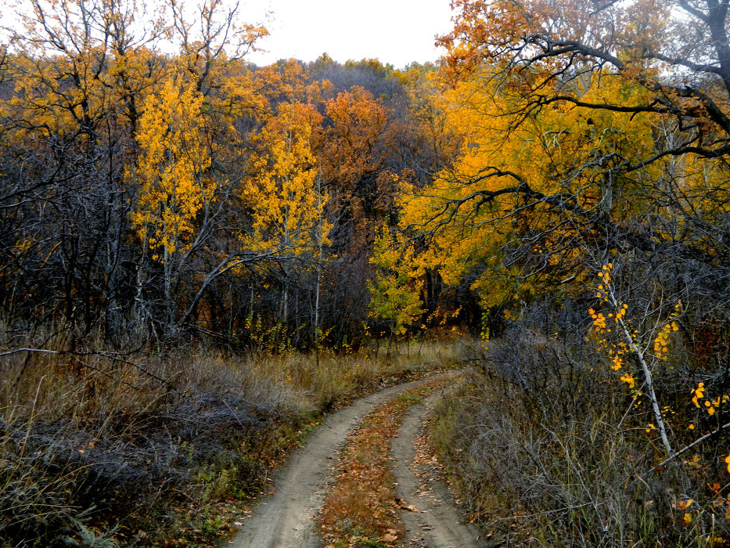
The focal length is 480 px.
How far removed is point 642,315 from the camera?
19.4 ft

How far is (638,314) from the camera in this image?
6074 millimetres

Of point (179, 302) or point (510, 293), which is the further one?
point (510, 293)

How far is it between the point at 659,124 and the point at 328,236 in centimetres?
1323

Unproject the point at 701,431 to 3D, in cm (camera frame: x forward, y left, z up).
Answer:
(613, -430, -202)

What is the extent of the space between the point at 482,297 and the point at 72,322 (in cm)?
1537

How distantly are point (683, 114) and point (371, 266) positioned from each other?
19064 millimetres

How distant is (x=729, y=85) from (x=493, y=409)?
669cm

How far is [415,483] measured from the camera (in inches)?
323

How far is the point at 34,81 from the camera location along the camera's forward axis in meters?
16.3

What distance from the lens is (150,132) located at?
42.3 ft

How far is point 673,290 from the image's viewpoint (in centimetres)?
647

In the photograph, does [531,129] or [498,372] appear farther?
[531,129]

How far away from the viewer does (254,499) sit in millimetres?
7116

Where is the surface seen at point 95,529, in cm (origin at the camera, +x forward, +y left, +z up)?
(484, 278, -264)

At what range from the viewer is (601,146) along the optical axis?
11.5 meters

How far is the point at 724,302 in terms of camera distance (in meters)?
6.14

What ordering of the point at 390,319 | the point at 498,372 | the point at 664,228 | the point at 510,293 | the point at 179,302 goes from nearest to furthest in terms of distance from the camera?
1. the point at 664,228
2. the point at 498,372
3. the point at 179,302
4. the point at 510,293
5. the point at 390,319

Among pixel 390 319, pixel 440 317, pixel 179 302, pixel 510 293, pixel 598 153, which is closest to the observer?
pixel 598 153

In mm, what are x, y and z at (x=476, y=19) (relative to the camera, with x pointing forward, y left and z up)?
(9331, -2147, 4873)

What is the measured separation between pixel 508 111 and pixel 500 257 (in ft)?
17.0

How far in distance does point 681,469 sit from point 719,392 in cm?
105

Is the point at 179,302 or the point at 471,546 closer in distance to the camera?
the point at 471,546
